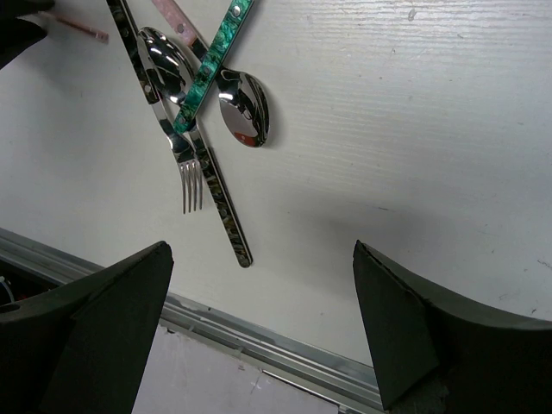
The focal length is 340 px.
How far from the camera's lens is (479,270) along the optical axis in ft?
0.801

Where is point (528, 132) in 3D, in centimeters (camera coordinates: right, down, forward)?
(15.4, -4.9, 20.4)

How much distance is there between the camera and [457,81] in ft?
0.683

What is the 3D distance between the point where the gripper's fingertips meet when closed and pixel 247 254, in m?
0.166

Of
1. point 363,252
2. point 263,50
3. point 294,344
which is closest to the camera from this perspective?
point 363,252

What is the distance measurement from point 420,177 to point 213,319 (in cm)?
26.5

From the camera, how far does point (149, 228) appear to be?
357 millimetres

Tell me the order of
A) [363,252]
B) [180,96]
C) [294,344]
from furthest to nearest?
[294,344] > [180,96] > [363,252]

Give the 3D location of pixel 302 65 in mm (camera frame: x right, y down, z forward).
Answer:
(19, -104, 240)

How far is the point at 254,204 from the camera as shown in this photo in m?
0.296

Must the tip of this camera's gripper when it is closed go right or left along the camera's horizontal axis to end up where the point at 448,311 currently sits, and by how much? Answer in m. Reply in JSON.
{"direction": "right", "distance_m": 0.045}

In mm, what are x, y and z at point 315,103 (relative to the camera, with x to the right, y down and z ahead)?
(28, -80, 246)

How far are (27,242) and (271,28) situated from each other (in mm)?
442

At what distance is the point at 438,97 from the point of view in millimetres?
215

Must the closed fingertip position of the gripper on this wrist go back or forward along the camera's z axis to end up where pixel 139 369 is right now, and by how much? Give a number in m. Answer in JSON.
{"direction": "back", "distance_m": 0.034}

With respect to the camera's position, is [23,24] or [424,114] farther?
[23,24]

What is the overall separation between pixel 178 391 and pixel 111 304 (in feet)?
1.346

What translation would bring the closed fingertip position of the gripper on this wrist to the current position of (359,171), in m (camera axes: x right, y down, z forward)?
(0.068, -0.047, 0.102)

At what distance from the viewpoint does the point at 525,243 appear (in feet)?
0.742

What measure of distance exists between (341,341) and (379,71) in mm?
234

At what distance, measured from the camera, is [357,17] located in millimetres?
216

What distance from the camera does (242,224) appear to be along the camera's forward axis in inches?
12.16

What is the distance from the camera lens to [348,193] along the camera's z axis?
261mm

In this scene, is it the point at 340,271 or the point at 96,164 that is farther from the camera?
the point at 96,164

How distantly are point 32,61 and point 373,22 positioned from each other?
33.1cm

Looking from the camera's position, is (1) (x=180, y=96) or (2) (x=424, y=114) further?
(1) (x=180, y=96)

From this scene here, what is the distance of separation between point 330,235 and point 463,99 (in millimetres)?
135
